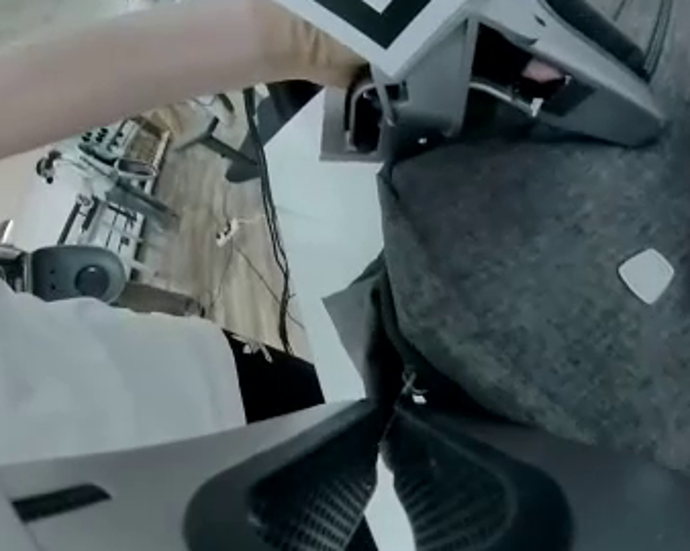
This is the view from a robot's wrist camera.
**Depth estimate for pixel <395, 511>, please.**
15.8 centimeters

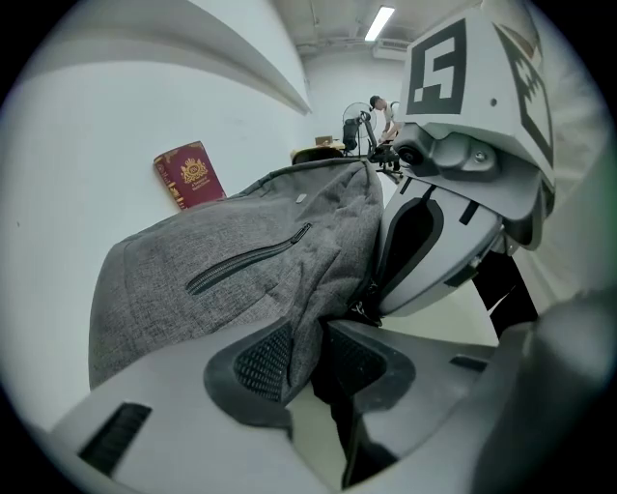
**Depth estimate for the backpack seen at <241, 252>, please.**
12.7 centimeters

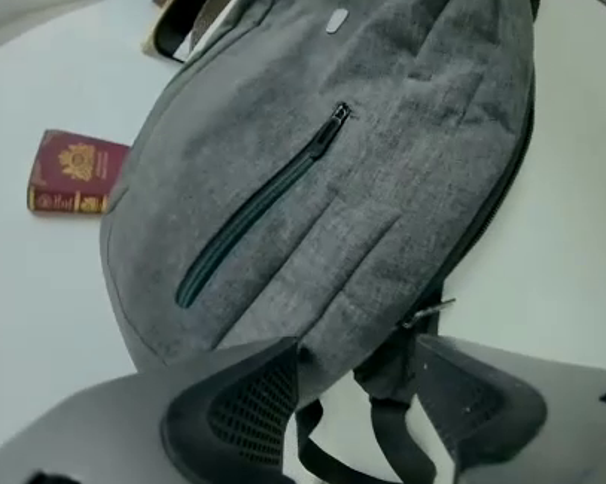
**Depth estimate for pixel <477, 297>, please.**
11.2 centimeters

